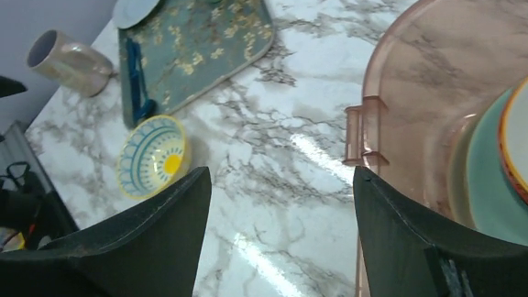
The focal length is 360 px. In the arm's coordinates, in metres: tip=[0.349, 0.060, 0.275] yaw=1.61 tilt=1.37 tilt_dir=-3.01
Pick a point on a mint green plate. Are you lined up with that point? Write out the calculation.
Mint green plate: pixel (501, 216)
Spot straight below the gripper: (398, 255)
Error right in the picture ≈ 0.093 m
Error up in the picture ≈ 0.012 m
Picture right, in the arm's axes = (cos(yaw), sin(yaw)) = (cos(1.61), sin(1.61)) = (-0.039, 0.999)
Picture up, in the arm's axes = (-sin(yaw), cos(yaw)) = (-0.999, -0.039)
Move = error right * picture right + error up * picture up = 0.093 * (-0.039, 0.999) + 0.012 * (-0.999, -0.039) = (-0.016, 0.092) m
New position = tip + move = (0.349, 0.060) + (-0.016, 0.092) = (0.333, 0.152) m
Distance to move = sqrt((-0.016)^2 + 0.092^2) = 0.093 m
Lined up (within 0.02 m)? 0.093 >= 0.02, so no
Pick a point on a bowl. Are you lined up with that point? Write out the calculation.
Bowl: pixel (156, 157)
Spot straight below the gripper: (398, 255)
Error right in the picture ≈ -0.340 m
Error up in the picture ≈ 0.162 m
Picture right, in the arm's axes = (cos(yaw), sin(yaw)) = (cos(1.61), sin(1.61)) = (-0.039, 0.999)
Picture up, in the arm's axes = (-sin(yaw), cos(yaw)) = (-0.999, -0.039)
Move = error right * picture right + error up * picture up = -0.340 * (-0.039, 0.999) + 0.162 * (-0.999, -0.039) = (-0.149, -0.346) m
New position = tip + move = (0.349, 0.060) + (-0.149, -0.346) = (0.200, -0.286) m
Distance to move = sqrt((-0.149)^2 + (-0.346)^2) = 0.377 m
Lined up (within 0.02 m)? 0.377 >= 0.02, so no
